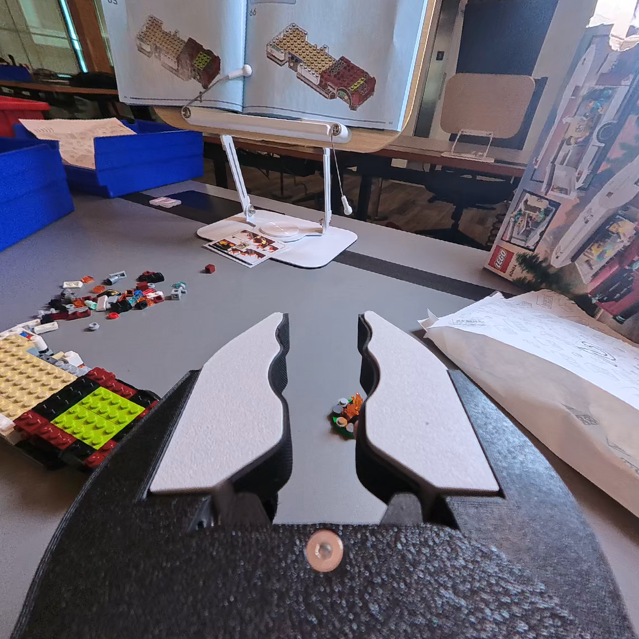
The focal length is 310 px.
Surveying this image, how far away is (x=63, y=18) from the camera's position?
4793mm

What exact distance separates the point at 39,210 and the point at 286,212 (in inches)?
14.99

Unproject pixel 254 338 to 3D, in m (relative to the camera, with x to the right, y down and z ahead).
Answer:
(-0.023, 0.007, 0.109)

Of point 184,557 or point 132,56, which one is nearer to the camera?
point 184,557

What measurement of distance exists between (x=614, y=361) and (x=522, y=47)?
1474 millimetres

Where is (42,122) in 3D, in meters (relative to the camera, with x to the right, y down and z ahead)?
(-0.555, -0.392, 0.650)

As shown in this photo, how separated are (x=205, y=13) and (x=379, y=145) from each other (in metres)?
0.23

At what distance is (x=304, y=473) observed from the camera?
0.19 metres

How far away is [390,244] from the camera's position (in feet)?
1.70

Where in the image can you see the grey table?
(235, 325)

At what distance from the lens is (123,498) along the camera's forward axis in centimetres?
5.9

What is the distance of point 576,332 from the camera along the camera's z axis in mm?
288

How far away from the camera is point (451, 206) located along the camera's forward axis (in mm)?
3640

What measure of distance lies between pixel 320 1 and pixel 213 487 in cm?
44.7

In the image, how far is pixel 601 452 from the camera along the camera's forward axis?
0.620ft

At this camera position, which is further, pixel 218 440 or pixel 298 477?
pixel 298 477

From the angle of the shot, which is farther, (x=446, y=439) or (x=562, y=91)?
(x=562, y=91)

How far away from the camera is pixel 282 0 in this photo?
1.107 feet
